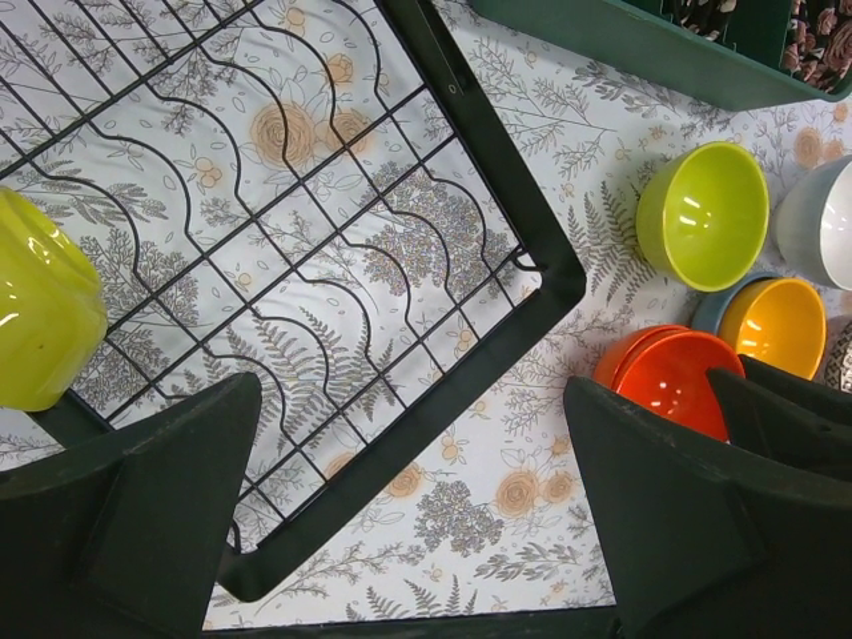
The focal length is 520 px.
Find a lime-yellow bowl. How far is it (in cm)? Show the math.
Position in the image: (702, 213)
Opposite edges: (674, 276), (739, 146)
Span in the image = √((739 - 674)² + (276 - 146)²) = 145 px
Actual span ≈ 11.1 cm
Depth = focal length · actual span / span in the image = 520 · 11.1 / 145 = 39.8 cm
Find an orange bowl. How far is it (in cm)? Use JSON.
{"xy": [663, 378], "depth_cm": 42.9}
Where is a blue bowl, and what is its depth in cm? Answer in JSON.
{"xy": [711, 309], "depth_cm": 44.2}
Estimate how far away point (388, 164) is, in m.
0.351
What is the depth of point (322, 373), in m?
0.357
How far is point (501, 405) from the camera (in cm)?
41.4
